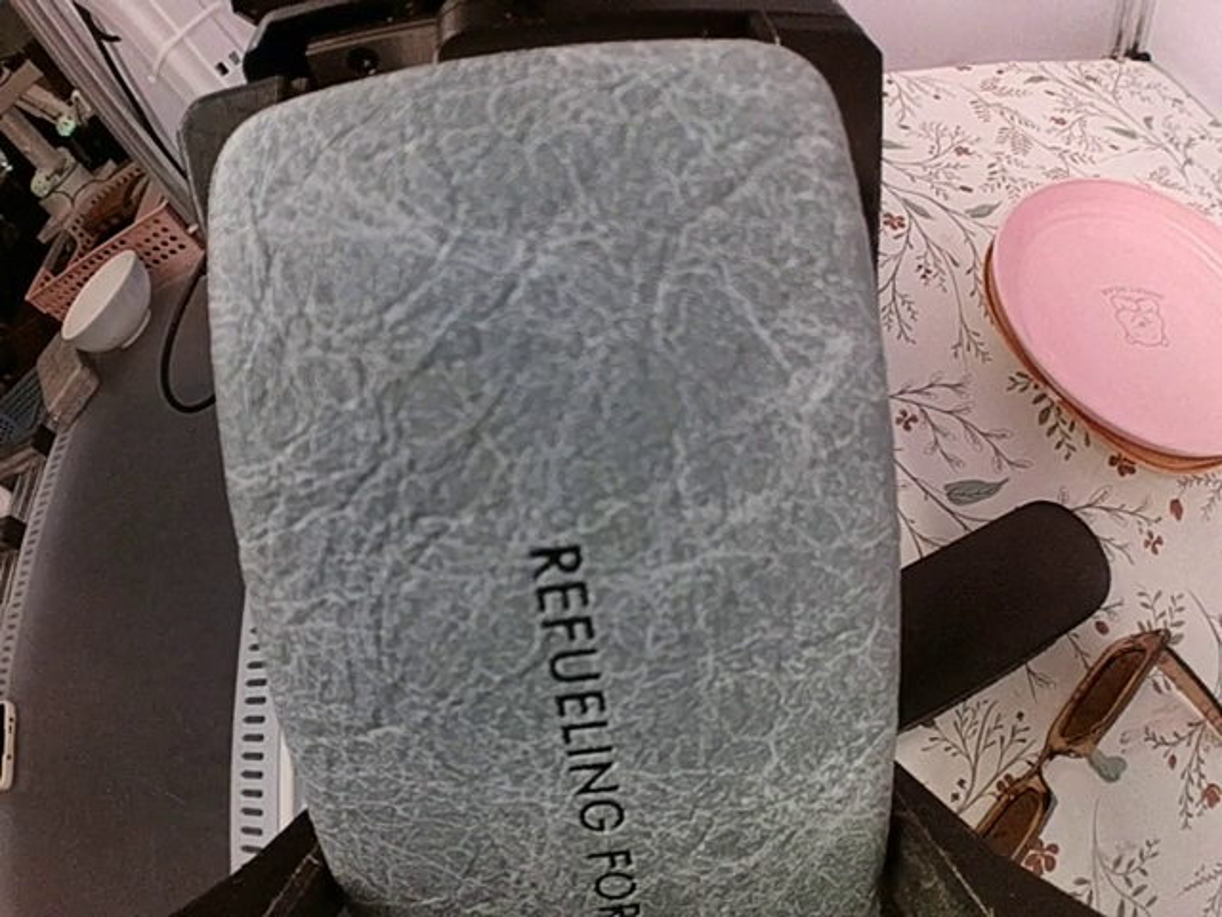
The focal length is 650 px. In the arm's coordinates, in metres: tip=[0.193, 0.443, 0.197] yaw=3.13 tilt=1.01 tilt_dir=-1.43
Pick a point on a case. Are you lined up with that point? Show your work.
Case: at (554, 440)
Where the gripper would land if it went straight down: (622, 788)
Error right in the image ≈ 0.009 m (measured parallel to the ground, though from here the point appears left of the landing spot)
Error up in the image ≈ 0.025 m
Image right, in the arm's axes = (cos(yaw), sin(yaw)) = (cos(3.13), sin(3.13)) = (-1.000, 0.012)
Image up, in the arm's axes = (-sin(yaw), cos(yaw)) = (-0.012, -1.000)
Move = error right · image right + error up · image up = 0.009 · (-1.000, 0.012) + 0.025 · (-0.012, -1.000) = (-0.009, -0.025) m
Goal = tip + move = (0.193, 0.443) + (-0.009, -0.025) = (0.184, 0.418) m
Distance to move = √((-0.009)² + (-0.025)²) = 0.027 m
Lined up (within 0.02 m)? 0.027 ≥ 0.02, so no
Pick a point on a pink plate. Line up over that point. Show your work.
Pink plate: at (1117, 316)
Where the gripper would land if it went straight down: (622, 788)
Error right in the image ≈ 0.254 m
Error up in the image ≈ 0.209 m
Image right, in the arm's axes = (cos(yaw), sin(yaw)) = (cos(3.13), sin(3.13)) = (-1.000, 0.012)
Image up, in the arm's axes = (-sin(yaw), cos(yaw)) = (-0.012, -1.000)
Move = error right · image right + error up · image up = 0.254 · (-1.000, 0.012) + 0.209 · (-0.012, -1.000) = (-0.257, -0.206) m
Goal = tip + move = (0.193, 0.443) + (-0.257, -0.206) = (-0.064, 0.237) m
Distance to move = √((-0.257)² + (-0.206)²) = 0.329 m
Already lined up (within 0.02 m)? 0.329 ≥ 0.02, so no
